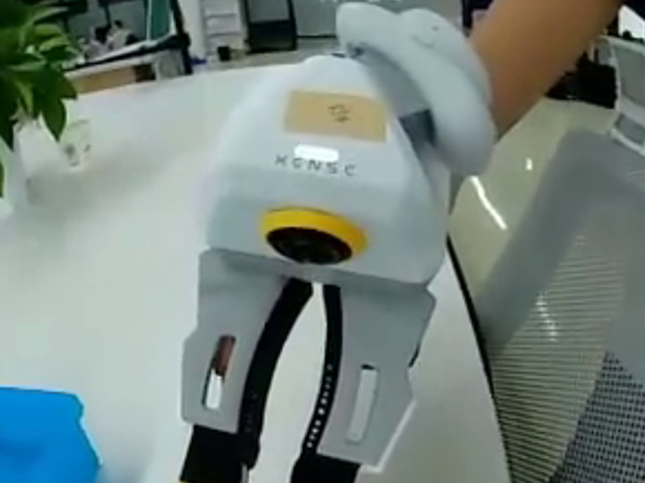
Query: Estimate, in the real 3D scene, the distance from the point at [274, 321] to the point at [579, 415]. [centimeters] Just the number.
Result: 19.9
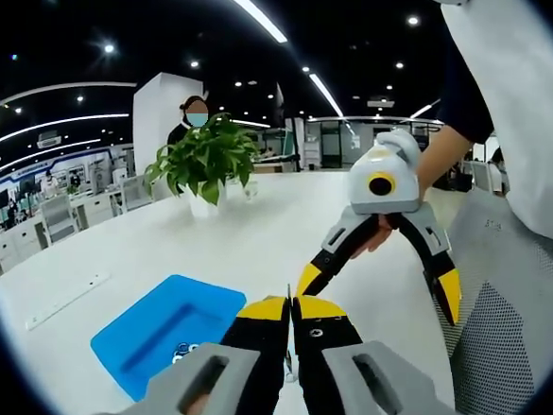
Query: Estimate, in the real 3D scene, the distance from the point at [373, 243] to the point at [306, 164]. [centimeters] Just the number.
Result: 558.4
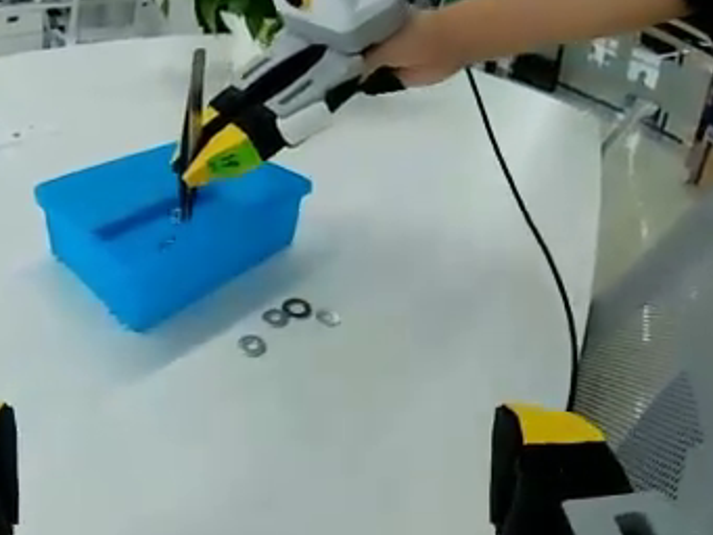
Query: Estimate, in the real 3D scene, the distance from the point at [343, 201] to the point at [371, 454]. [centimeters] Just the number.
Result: 26.5
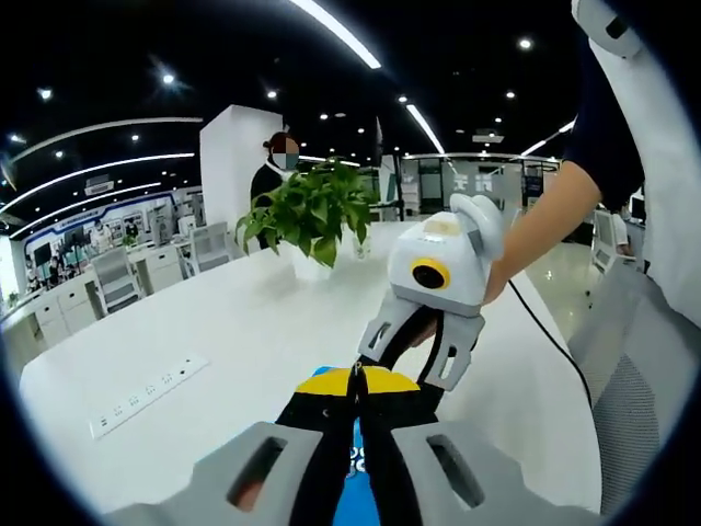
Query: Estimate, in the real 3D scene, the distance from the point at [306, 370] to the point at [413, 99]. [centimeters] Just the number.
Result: 444.5
